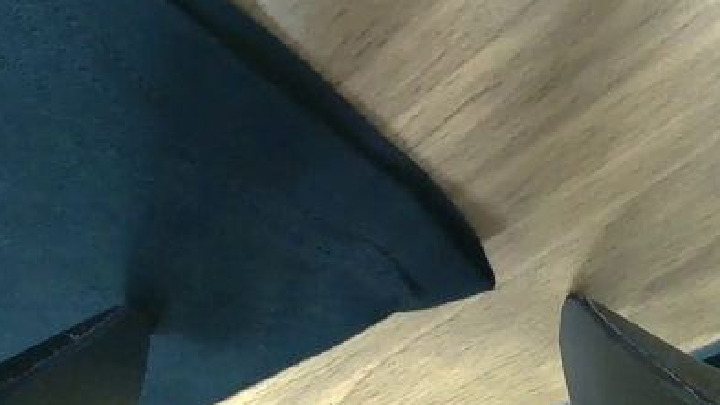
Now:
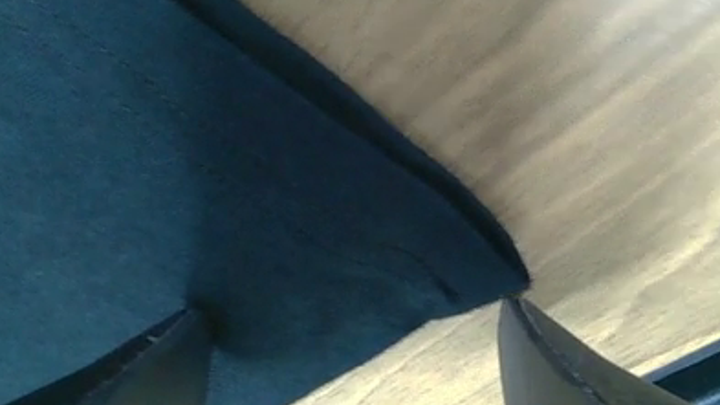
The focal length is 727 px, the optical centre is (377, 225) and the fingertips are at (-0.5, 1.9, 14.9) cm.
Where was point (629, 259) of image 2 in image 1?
[639, 248]
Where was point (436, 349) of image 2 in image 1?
[438, 332]
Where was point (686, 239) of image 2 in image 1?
[698, 230]
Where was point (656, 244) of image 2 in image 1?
[668, 234]
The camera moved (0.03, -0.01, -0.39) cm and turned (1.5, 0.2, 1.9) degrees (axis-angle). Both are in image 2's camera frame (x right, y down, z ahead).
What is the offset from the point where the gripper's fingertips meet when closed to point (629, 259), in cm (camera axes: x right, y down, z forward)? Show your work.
Match in image 1: (639, 248)
Lens distortion: small
Without the rotation = (639, 248) rotated by (-1.5, -0.2, -1.9) degrees = (637, 258)
Parallax in x = 637 - 629 = 8 px, too small to triangulate
Depth by eye: about 14.0 cm
Right of the camera = (x - centre x) * depth / focal length = (629 - 377) * 14.0 / 727 = 4.9 cm
Down from the camera = (y - centre y) * depth / focal length = (259 - 225) * 14.0 / 727 = 0.7 cm
From the fingertips = (right, down, depth) - fingertips = (4.9, 0.7, 14.0) - (-0.5, 1.9, 14.9) = (5.4, -1.2, -0.9) cm
Would the fingertips close on that exact spot? no
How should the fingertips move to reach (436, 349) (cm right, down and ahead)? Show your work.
Match in image 1: (438, 332)
Lens distortion: small
Without the rotation = (438, 332) rotated by (-1.5, -0.2, -1.9) degrees = (440, 349)
Parallax in x = 440 - 436 = 4 px, too small to triangulate
Depth by eye: about 15.7 cm
Right of the camera = (x - centre x) * depth / focal length = (436 - 377) * 15.7 / 727 = 1.3 cm
Down from the camera = (y - centre y) * depth / focal length = (349 - 225) * 15.7 / 727 = 2.7 cm
From the fingertips = (right, down, depth) - fingertips = (1.3, 2.7, 15.7) - (-0.5, 1.9, 14.9) = (1.8, 0.8, 0.8) cm
Would the fingertips close on that exact spot? maybe
